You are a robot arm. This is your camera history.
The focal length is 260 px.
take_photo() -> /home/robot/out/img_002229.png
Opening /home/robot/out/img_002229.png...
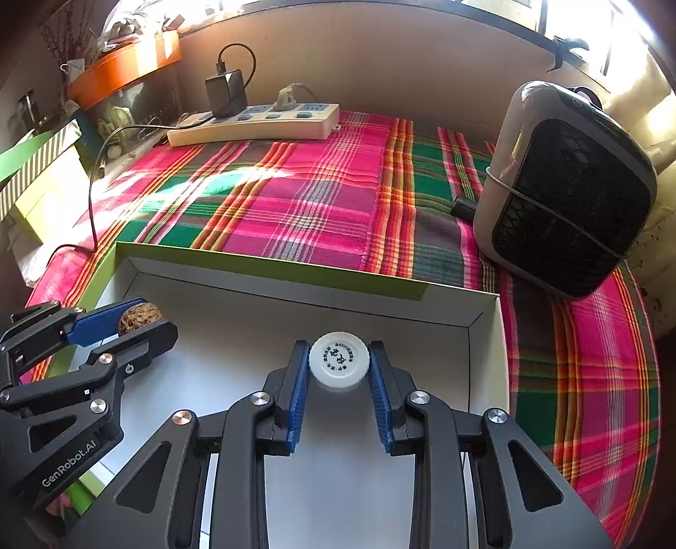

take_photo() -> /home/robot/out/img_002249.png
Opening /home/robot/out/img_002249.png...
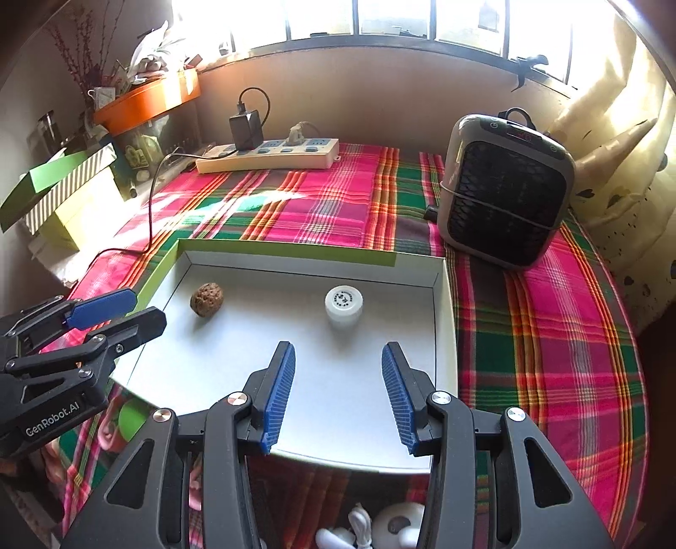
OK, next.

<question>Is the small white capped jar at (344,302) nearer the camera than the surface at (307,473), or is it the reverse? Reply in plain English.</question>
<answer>The surface at (307,473) is closer.</answer>
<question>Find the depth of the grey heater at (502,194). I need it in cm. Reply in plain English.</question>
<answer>The depth is 17.0 cm.</answer>
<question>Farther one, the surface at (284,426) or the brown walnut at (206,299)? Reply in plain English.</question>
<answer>Probably the brown walnut at (206,299).</answer>
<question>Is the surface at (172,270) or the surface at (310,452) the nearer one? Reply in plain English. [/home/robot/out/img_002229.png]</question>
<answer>The closer one is the surface at (310,452).</answer>
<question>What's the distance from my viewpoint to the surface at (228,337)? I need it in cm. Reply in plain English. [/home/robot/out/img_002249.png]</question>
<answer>About 18.7 cm.</answer>
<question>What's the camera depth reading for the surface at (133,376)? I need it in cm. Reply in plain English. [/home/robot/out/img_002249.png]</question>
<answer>16.1 cm, roughly.</answer>
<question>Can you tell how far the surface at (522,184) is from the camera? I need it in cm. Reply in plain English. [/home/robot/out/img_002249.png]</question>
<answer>Maybe 15.4 cm.</answer>
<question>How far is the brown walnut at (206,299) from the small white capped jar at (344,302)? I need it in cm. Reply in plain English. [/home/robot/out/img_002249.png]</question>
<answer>10.6 cm or so.</answer>
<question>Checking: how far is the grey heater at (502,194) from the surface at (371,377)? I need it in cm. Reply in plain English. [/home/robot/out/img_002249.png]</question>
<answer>Roughly 17.4 cm.</answer>
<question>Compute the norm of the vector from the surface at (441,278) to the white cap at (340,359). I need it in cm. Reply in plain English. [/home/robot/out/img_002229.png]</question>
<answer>They're about 8.9 cm apart.</answer>
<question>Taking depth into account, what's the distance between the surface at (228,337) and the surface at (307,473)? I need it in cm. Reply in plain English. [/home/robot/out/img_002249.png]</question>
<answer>Best guess: 11.6 cm.</answer>
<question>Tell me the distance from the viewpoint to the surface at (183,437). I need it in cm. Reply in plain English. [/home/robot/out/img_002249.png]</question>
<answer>Around 6.1 cm.</answer>
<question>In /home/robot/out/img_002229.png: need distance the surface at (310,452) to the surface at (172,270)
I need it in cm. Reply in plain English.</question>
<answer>approx 13.7 cm</answer>
